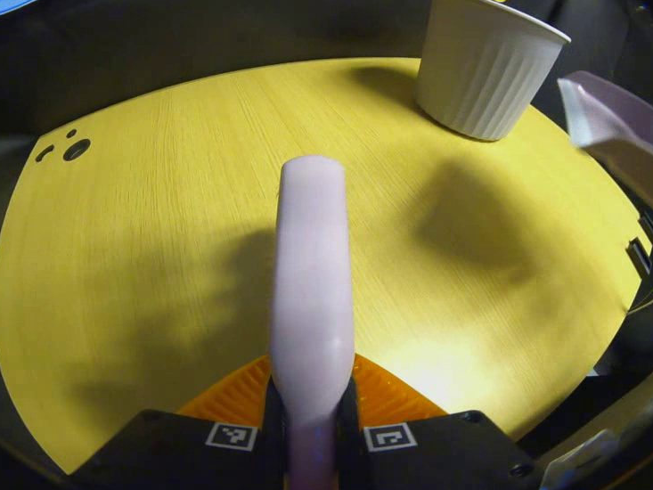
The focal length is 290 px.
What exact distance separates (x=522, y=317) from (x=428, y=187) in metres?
0.181

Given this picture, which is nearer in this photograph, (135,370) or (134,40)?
(135,370)

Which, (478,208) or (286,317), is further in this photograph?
(478,208)

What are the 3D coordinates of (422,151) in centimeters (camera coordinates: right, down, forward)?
(11.8, -12.6, 31.4)

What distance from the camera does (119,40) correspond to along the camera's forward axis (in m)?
0.216

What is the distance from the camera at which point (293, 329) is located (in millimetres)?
111

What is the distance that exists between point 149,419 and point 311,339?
0.073m

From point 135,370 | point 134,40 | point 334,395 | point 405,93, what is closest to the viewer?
point 334,395

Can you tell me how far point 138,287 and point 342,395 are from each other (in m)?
0.193

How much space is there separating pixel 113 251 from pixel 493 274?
14.18 inches

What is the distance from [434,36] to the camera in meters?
0.259

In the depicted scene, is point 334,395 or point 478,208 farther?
point 478,208

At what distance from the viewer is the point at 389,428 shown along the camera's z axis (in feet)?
0.245

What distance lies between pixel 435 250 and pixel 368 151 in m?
0.150

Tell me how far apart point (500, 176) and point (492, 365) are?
0.258 meters

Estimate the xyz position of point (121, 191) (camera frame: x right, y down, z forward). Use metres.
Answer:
(-0.223, -0.063, 0.247)

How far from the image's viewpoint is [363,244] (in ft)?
0.807

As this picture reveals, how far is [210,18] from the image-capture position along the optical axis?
0.259 metres

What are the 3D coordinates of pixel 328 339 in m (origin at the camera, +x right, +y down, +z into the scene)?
(0.001, 0.044, 0.110)

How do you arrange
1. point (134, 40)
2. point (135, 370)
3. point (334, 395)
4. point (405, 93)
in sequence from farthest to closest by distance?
point (405, 93) → point (134, 40) → point (135, 370) → point (334, 395)

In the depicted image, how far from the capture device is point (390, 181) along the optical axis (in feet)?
0.938

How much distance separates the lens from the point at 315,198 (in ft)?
0.457

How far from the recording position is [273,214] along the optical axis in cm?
24.6
